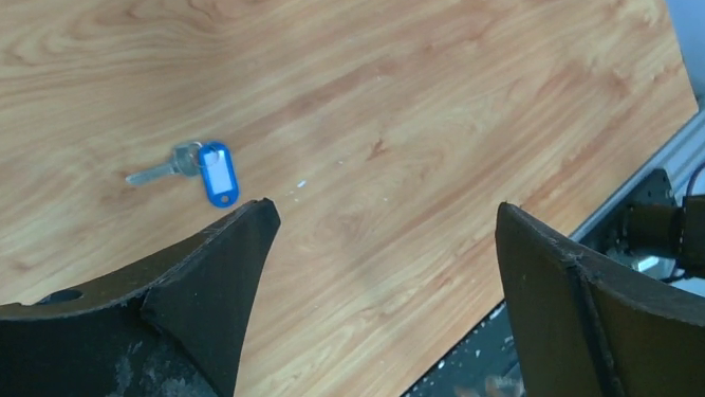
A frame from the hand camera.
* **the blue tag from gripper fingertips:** 21.8 centimetres.
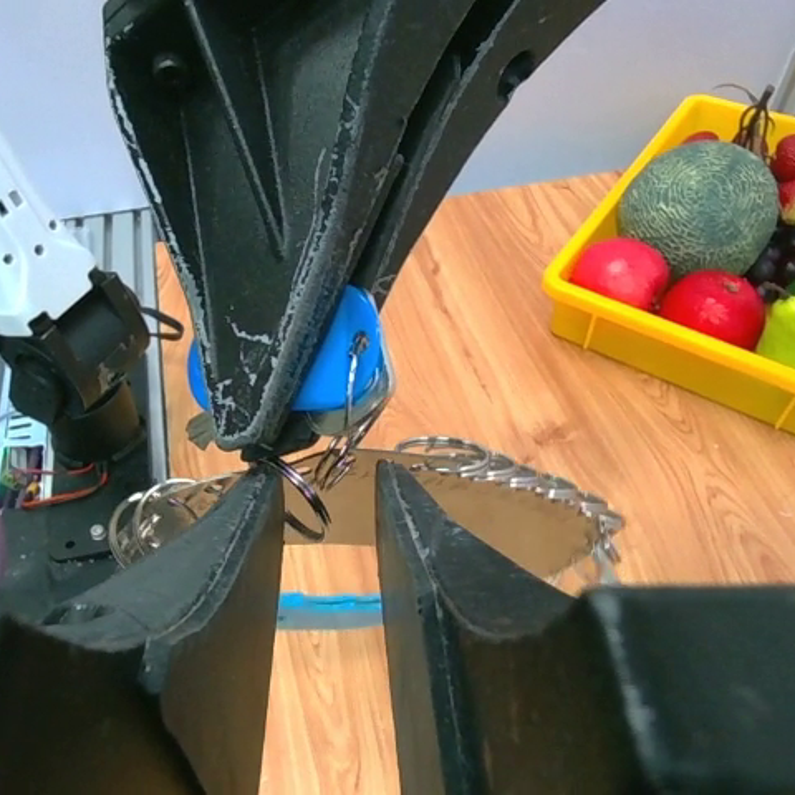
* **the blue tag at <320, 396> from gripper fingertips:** 3.2 centimetres.
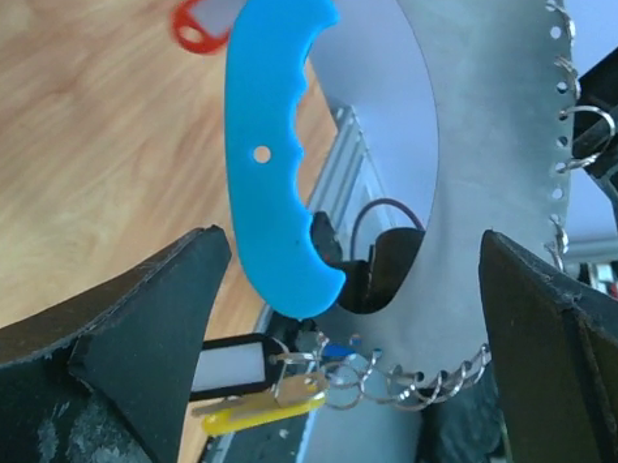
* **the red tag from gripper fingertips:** 37.8 centimetres.
